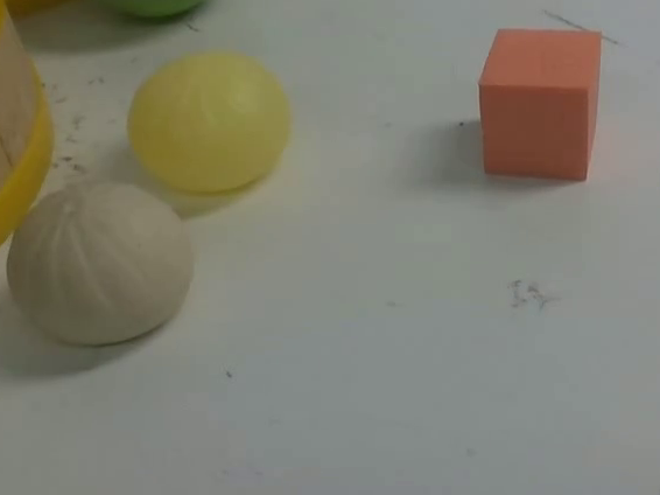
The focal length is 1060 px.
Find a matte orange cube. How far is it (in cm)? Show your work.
Location: (540, 79)
Edges: (532, 177), (543, 30)
Span in the image = sqrt((543 - 532)^2 + (177 - 30)^2) = 147 px
True span ≈ 4.7 cm
Depth = focal length * true span / span in the image = 1060 * 4.7 / 147 = 33.9 cm
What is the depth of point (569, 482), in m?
0.263
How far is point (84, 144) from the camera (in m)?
0.392
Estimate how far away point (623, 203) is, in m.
0.337
